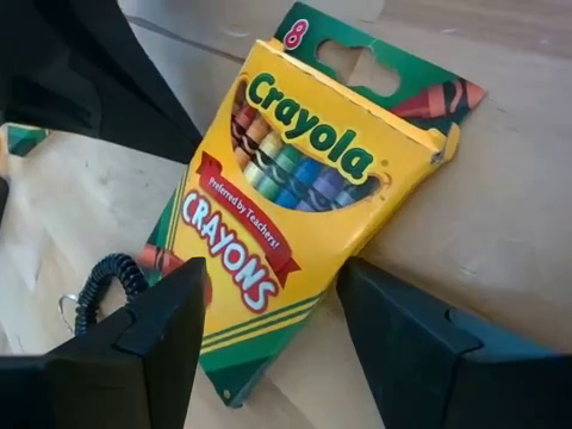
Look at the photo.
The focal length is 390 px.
What depth would a depth sensor at the camera report for the spot at (x=138, y=109)? Give it in millimeters. No need to be exact.
137 mm
Work out how far the spot at (x=515, y=160) is from the camera's viewpoint. Give it in millimeters. No need to be exact.
86 mm
Checking: how far is the spot at (x=399, y=17) from my camera right now? Give it in millimeters. No need to be exact.
101 mm
What distance separates the spot at (x=515, y=160) from the spot at (x=399, y=149)? Give it in millimeters. No need to be exact.
24 mm
i need the depth for the spot at (x=306, y=232)
Give it in millimeters. No need to be exact.
109 mm
how far away is the spot at (x=377, y=209) from the camera in this shot
Give it in millimeters. No need to be exact.
99 mm
